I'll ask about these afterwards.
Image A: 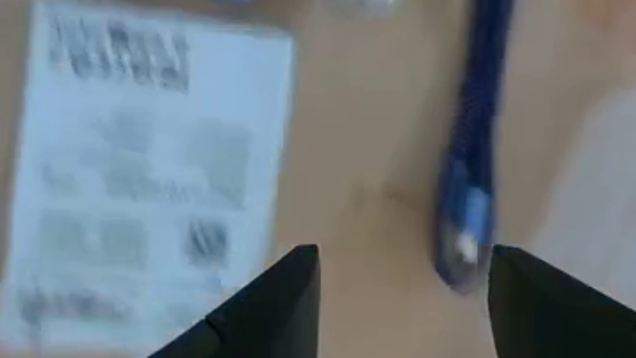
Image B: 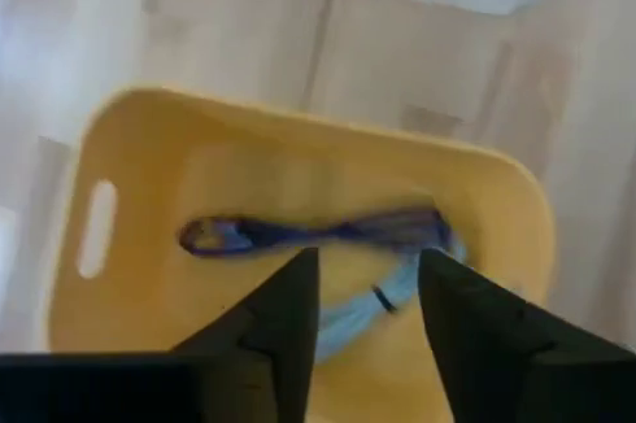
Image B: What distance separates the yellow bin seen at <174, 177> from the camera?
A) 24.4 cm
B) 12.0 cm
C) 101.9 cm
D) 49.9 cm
A
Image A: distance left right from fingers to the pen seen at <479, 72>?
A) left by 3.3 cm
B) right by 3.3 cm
B
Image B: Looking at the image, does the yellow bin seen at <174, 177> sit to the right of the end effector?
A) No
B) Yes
A
